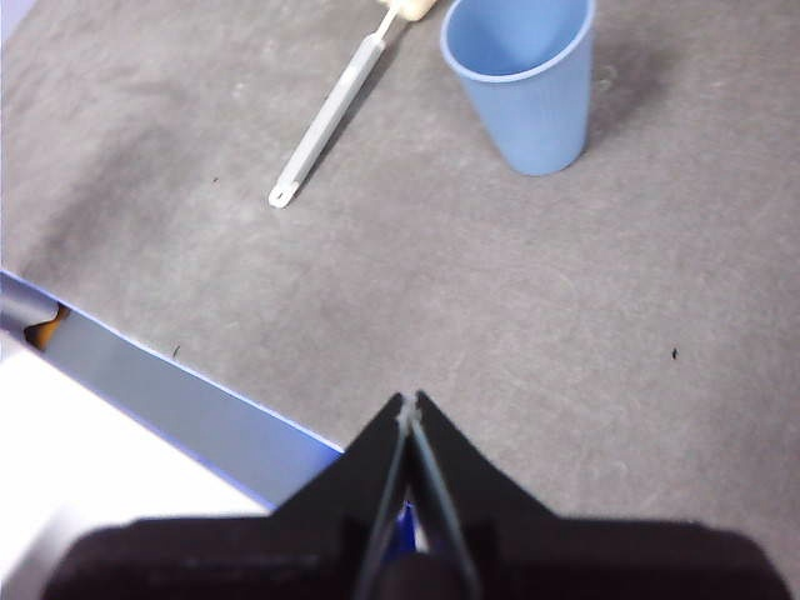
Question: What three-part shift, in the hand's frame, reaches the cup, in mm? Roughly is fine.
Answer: It's 69 millimetres right, 86 millimetres up and 272 millimetres forward.

